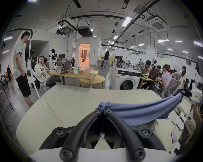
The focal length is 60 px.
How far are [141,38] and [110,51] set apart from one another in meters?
4.416

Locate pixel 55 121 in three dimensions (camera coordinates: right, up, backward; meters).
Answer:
(-0.379, -0.338, -0.328)

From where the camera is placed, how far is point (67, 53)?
465.9cm

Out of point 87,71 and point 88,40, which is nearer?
point 87,71

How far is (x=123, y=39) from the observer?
249.05 inches

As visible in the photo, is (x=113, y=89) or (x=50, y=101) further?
(x=113, y=89)

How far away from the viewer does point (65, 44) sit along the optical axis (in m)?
4.232

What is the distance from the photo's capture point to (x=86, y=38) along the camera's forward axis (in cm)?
484.9

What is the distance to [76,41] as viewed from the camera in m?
4.808

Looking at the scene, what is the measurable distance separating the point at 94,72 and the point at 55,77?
0.941 metres

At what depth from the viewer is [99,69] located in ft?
17.430

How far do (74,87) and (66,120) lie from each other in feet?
2.001

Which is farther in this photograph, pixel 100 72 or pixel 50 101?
pixel 100 72

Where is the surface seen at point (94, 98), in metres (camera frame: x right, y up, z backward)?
(-0.081, -0.219, -0.720)

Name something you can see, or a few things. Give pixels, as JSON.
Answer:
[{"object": "bunched cloth", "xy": [137, 113]}]

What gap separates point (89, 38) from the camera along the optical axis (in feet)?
15.908

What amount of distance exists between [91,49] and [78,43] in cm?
155.2

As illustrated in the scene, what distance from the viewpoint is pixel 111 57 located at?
250.22 inches
